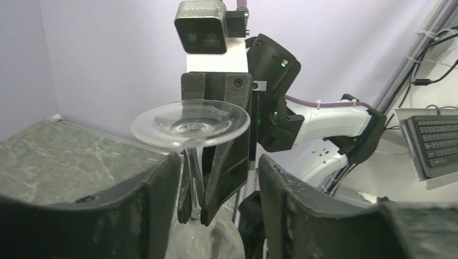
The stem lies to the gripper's left.
